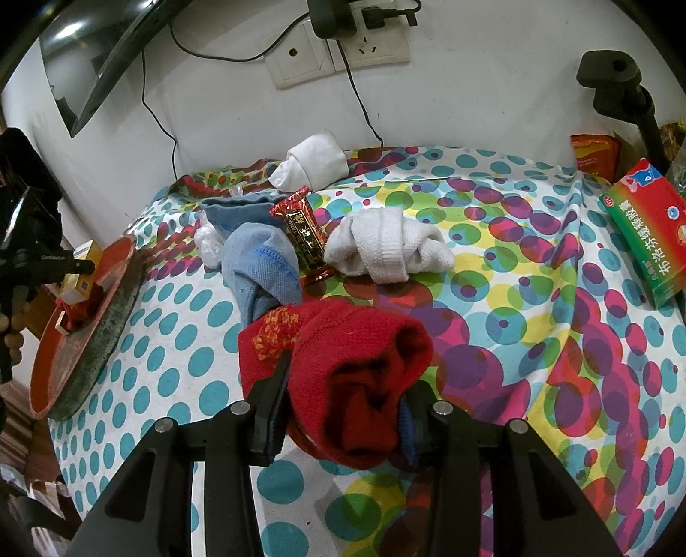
Which is at a greater distance from the camera, pixel (225, 190) or pixel (565, 312)?
Answer: Pixel (225, 190).
Which is at a greater distance from the camera, pixel (526, 108) or pixel (532, 275)?
Answer: Pixel (526, 108).
Which is at a greater distance from the camera, pixel (306, 433) or pixel (450, 140)?
Answer: Pixel (450, 140).
From the camera, how far is pixel (537, 404)? A rough figure will do.
Answer: 9 cm.
How far apart, point to point, are pixel (565, 312) and pixel (537, 404)? A rough figure will do.
Answer: 5 cm.
how far pixel (225, 190) from pixel (532, 275)
A rough figure will do.
Answer: 40 cm.
What distance is there between pixel (450, 140) and pixel (526, 108)? A rough figure will do.
Answer: 10 cm.
